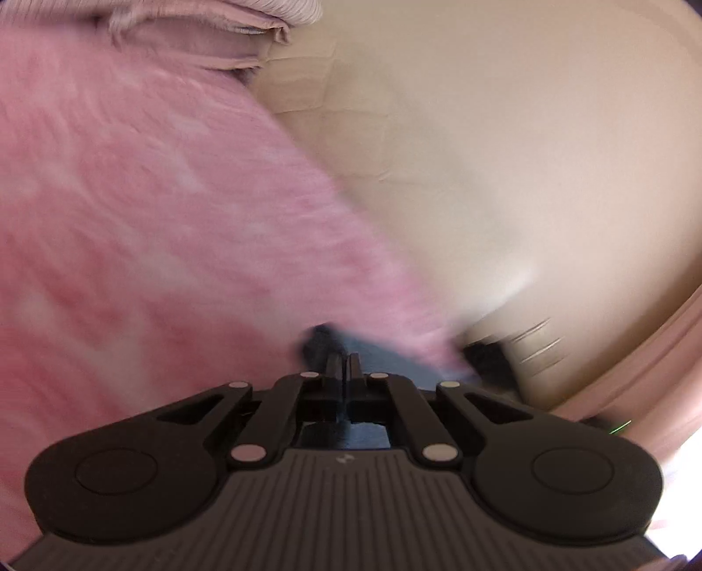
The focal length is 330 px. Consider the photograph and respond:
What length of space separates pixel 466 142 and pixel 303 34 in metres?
0.540

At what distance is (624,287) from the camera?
2.600 feet

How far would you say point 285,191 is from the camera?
50.0 centimetres

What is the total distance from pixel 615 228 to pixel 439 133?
0.641m

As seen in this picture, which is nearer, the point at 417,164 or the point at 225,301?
the point at 225,301

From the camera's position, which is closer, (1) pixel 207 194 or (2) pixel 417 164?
(1) pixel 207 194

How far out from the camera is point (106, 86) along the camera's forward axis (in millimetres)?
276

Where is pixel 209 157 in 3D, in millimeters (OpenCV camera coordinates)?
(-178, -165, 385)

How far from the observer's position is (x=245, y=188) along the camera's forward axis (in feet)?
1.353

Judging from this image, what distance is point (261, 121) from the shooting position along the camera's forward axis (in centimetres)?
62.0

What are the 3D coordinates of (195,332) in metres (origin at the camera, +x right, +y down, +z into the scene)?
(-0.108, 0.036, 0.219)

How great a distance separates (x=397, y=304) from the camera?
1.765 ft

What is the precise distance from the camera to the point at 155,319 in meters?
0.198

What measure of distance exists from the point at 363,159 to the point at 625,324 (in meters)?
1.014

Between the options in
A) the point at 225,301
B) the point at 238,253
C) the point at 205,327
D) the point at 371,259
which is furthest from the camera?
the point at 371,259

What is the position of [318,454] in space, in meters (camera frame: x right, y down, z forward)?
(-0.005, 0.035, 0.061)

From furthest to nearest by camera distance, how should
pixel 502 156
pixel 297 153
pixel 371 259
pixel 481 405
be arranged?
1. pixel 502 156
2. pixel 297 153
3. pixel 371 259
4. pixel 481 405

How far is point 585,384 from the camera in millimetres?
896

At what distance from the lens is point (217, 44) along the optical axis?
53.8cm

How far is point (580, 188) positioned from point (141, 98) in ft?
3.538

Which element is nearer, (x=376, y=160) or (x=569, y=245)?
(x=376, y=160)

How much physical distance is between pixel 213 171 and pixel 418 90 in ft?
2.373

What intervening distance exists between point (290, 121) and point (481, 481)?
2.656 feet
